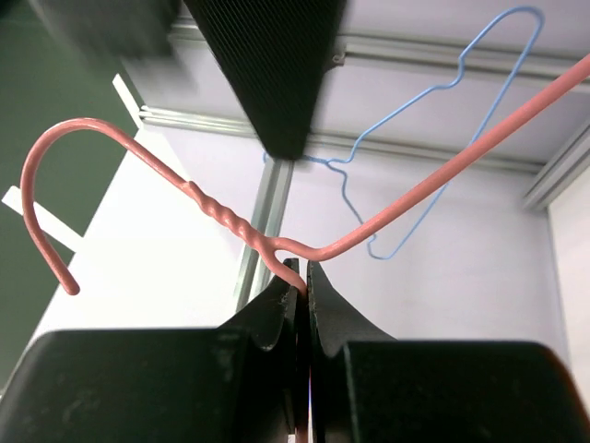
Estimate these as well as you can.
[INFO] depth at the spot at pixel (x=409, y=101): 28 inches
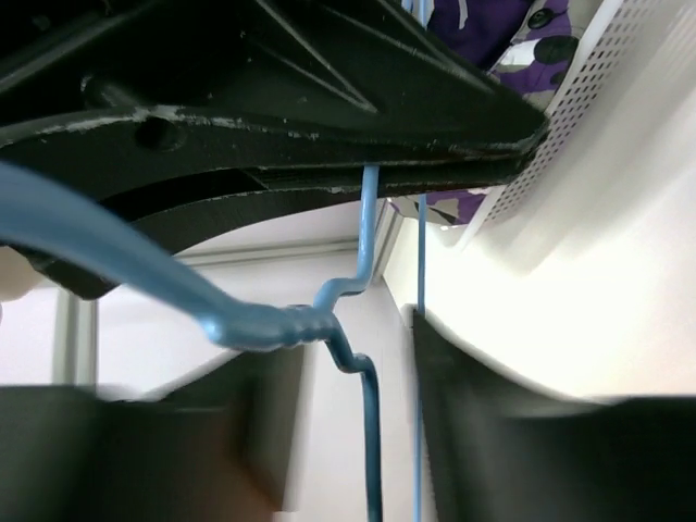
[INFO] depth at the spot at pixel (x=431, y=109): 4 inches
